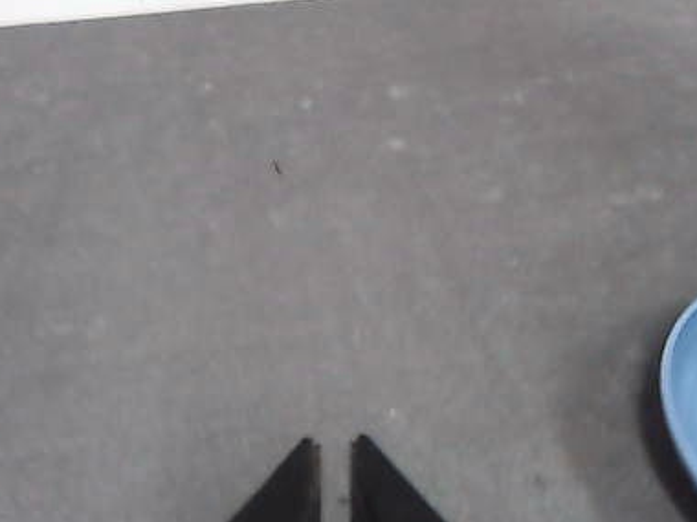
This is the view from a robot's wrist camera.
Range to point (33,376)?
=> 36.4 cm.
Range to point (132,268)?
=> 42.5 cm.
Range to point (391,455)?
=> 32.3 cm.
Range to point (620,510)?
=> 30.0 cm.
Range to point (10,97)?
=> 59.0 cm.
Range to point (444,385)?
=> 35.2 cm.
